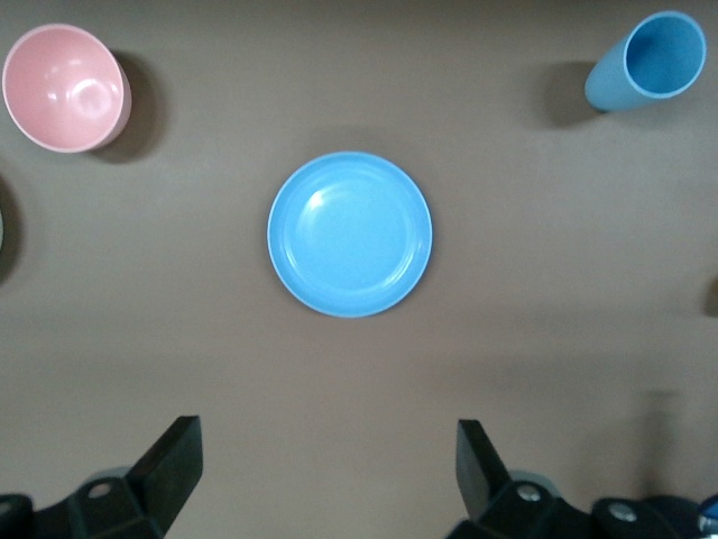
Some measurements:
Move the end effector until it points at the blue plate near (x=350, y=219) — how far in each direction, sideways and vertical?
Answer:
Right by 0.0 centimetres and up by 8.0 centimetres
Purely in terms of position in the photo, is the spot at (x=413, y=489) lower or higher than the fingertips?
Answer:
Lower
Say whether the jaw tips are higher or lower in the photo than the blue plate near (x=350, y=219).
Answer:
Lower
